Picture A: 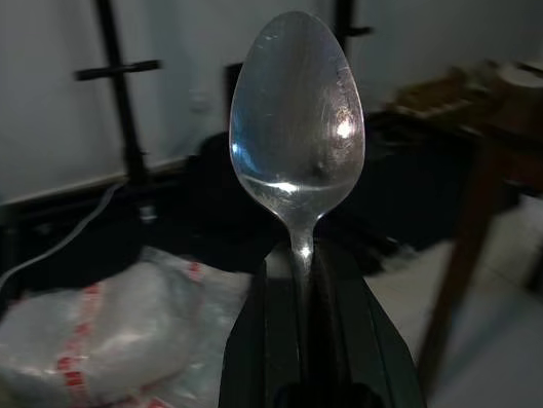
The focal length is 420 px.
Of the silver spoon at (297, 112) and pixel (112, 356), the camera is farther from pixel (112, 356).
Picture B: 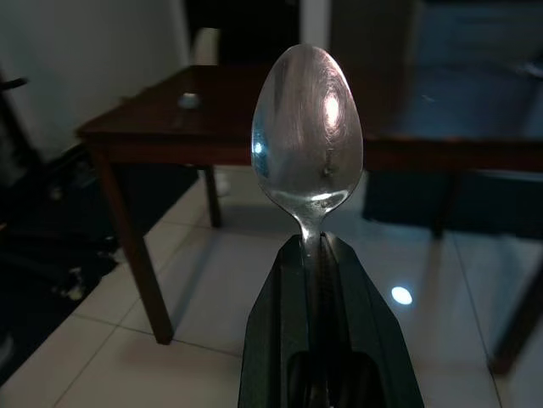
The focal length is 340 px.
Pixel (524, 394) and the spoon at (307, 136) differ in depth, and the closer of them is the spoon at (307, 136).
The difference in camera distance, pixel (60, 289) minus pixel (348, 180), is nine hundred sixty-five millimetres.
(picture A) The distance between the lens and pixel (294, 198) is one hundred sixteen millimetres.
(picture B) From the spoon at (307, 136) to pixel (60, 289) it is one thousand two hundred twenty-four millimetres.
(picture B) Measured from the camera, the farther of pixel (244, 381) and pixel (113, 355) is pixel (113, 355).
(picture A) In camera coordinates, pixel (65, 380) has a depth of seven hundred fifty-three millimetres.
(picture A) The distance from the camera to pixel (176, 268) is one thousand one hundred fifty-nine millimetres.
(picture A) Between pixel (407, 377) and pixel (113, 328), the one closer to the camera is pixel (407, 377).
